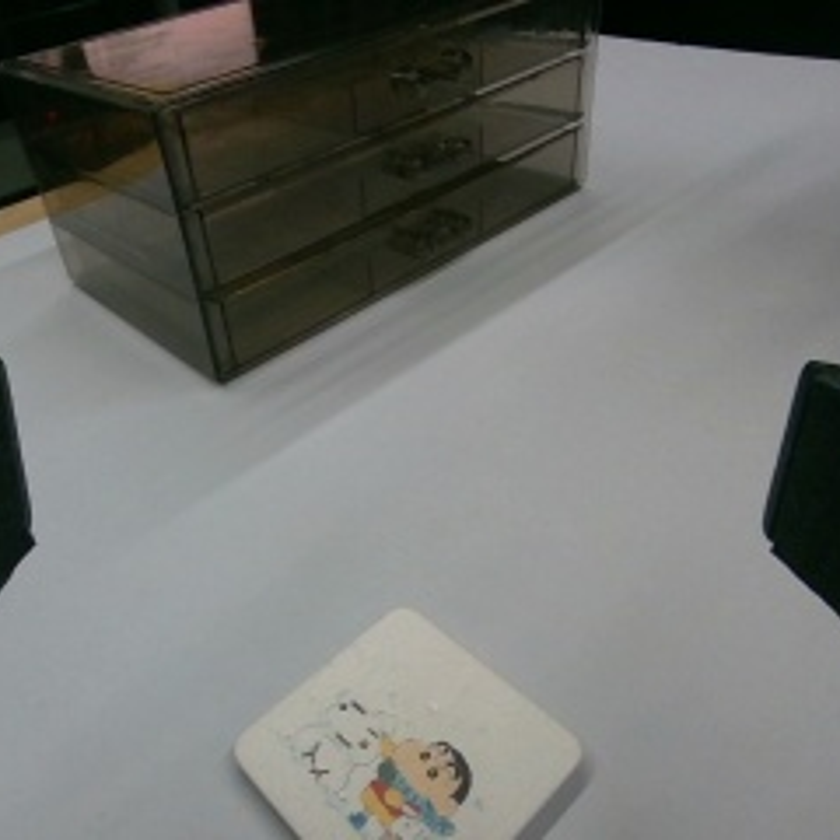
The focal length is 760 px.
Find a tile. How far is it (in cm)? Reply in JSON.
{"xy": [407, 750], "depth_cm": 16.7}
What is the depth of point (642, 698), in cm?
17.7
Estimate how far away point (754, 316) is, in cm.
29.7
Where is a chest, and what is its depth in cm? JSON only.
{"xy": [334, 159], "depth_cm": 28.3}
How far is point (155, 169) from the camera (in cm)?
25.1
